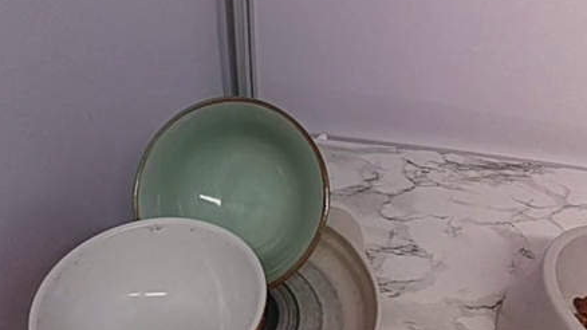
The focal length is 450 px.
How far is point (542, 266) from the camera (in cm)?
23.3
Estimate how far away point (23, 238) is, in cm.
22.6
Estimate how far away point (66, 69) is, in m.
0.245
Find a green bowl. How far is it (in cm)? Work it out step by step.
Position in the image: (235, 165)
Edge pixels: (154, 136), (324, 222)
Span in the image = sqrt((324 - 154)**2 + (222 - 136)**2) = 191 px
Physical span ~ 11.7 cm
Distance = focal length * physical span / span in the image = 450 * 11.7 / 191 = 27.6 cm
